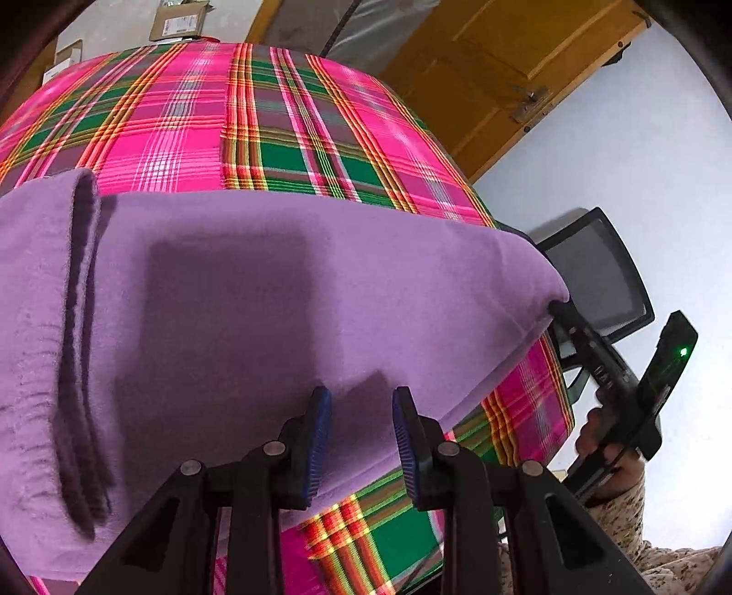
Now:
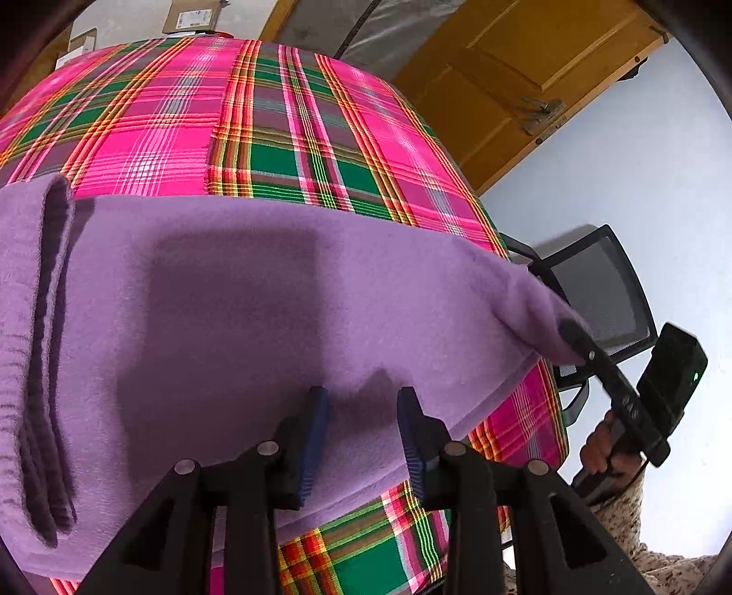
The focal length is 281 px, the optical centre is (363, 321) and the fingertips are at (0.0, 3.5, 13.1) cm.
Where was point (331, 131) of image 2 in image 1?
[331, 129]
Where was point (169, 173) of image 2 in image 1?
[185, 172]
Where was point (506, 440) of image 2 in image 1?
[516, 409]
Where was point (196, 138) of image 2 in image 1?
[206, 139]
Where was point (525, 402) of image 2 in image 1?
[531, 375]
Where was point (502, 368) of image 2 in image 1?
[497, 352]
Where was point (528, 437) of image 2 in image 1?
[536, 407]
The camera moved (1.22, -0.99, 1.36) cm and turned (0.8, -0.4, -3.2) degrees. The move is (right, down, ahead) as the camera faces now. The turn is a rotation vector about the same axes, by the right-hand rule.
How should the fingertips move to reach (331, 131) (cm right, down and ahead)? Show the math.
Match in image 1: (331, 129)
Lens distortion: too large to triangulate
Depth by eye ≈ 23.6 cm
Right of the camera ≈ -3.3 cm
Down from the camera ≈ -19.2 cm
From the fingertips = (right, down, depth) − fingertips = (-3.3, -19.2, 23.6) − (0.0, 3.5, 13.1) = (-3.3, -22.7, 10.5) cm
If I closed now, would that point be between the fingertips? no
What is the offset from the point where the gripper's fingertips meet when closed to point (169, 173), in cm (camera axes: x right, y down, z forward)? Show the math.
Match in image 1: (185, 172)
Lens distortion: too large to triangulate
Depth by eye ≈ 13.1 cm
Right of the camera ≈ -12.6 cm
Down from the camera ≈ -9.6 cm
From the fingertips = (right, down, depth) − fingertips = (-12.6, -9.6, 13.1) − (0.0, 3.5, 13.1) = (-12.6, -13.1, 0.0) cm
If I closed now, would that point be between the fingertips? no
